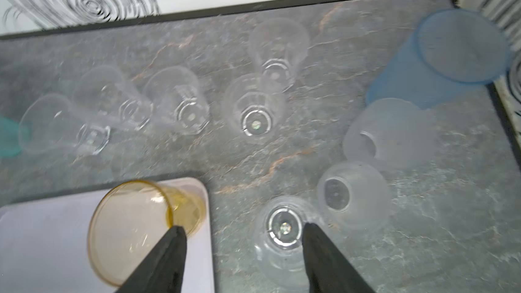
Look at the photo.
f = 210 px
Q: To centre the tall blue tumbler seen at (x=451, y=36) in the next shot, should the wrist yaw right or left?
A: Right
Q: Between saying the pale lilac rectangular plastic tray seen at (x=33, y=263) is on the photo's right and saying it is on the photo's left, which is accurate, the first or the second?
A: The second
